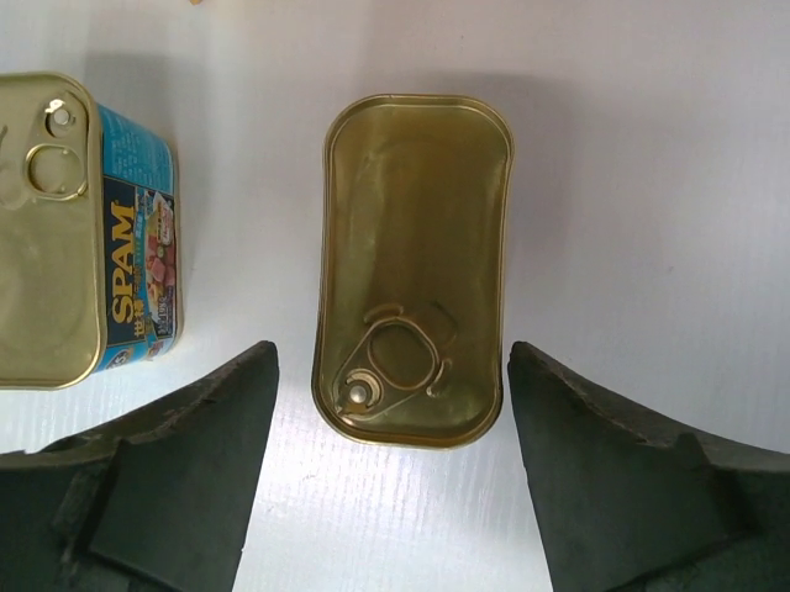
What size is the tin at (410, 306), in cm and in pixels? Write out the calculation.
Physical size ≈ 10.1 cm
Edge pixels: (404, 444), (420, 95)
Size in pixels = √((420 − 404)² + (444 − 95)²) = 349 px
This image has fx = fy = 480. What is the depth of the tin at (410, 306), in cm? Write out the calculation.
Depth = focal length × physical size ÷ size in pixels = 480 × 10.1 ÷ 349 = 13.9 cm
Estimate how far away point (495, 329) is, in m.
0.137
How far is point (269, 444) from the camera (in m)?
0.197
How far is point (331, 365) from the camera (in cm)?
14.3
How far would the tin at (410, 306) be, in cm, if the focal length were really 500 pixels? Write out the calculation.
Depth = focal length × physical size ÷ size in pixels = 500 × 10.1 ÷ 349 = 14.5 cm
